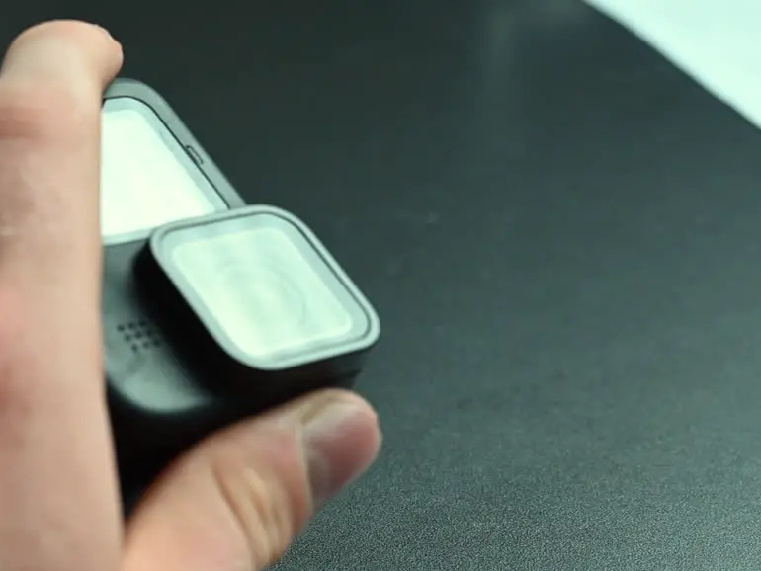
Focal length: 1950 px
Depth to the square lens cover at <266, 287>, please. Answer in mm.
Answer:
255 mm
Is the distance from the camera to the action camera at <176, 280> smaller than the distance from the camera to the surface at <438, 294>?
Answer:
yes
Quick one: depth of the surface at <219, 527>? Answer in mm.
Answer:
234 mm
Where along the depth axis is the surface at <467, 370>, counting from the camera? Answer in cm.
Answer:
32.9 cm
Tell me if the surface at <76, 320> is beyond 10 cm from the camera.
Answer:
yes
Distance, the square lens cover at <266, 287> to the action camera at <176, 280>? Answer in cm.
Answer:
1.3 cm
